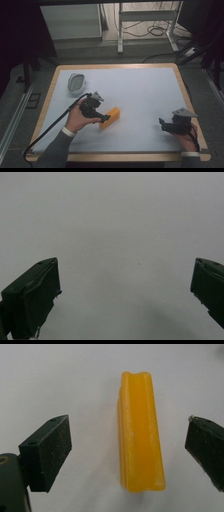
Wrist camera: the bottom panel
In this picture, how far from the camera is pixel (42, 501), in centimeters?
17.1 cm

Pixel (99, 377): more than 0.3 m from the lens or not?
No

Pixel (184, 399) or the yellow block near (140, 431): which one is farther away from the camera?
Pixel (184, 399)

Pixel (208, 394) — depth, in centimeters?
21.9 cm

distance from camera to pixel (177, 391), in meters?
0.219 m

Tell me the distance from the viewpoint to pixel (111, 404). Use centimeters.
20.9 cm

